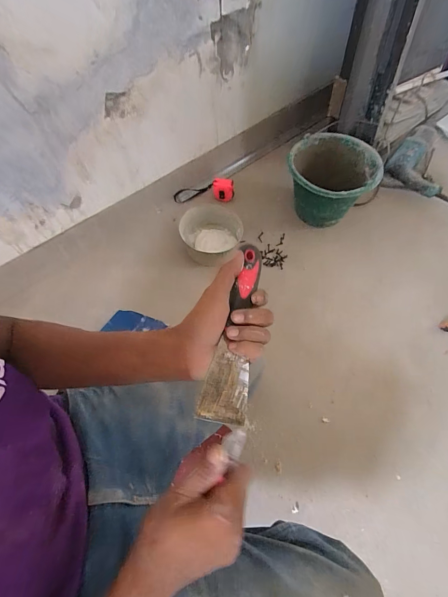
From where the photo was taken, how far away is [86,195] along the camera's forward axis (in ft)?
2.818

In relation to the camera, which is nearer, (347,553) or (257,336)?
(257,336)

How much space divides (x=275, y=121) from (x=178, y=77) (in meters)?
0.441

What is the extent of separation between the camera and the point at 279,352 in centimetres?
78.0

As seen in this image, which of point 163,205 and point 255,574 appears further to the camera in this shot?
point 163,205

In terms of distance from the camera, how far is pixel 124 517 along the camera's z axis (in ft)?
1.160

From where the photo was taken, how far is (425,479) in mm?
625

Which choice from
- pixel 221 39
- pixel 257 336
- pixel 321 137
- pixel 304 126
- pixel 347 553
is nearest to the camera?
pixel 257 336

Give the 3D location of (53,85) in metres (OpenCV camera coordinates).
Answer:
(-0.331, -0.409, 0.668)

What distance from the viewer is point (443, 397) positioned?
72.1cm

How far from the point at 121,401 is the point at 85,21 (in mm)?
702

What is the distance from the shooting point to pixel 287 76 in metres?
1.085

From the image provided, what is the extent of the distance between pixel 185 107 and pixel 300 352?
740 millimetres

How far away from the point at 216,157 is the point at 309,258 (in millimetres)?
476

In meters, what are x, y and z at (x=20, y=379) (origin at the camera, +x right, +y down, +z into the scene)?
(-0.223, 0.093, 0.331)

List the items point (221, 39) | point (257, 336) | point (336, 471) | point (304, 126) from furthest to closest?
point (304, 126), point (221, 39), point (336, 471), point (257, 336)

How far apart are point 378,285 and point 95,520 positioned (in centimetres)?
86.2

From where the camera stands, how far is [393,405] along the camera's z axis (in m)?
0.710

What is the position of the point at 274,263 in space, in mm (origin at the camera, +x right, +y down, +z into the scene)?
(161, -96, 955)

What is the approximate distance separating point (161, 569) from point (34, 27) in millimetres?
828

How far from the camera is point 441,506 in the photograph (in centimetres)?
59.3

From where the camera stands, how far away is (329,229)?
1029mm
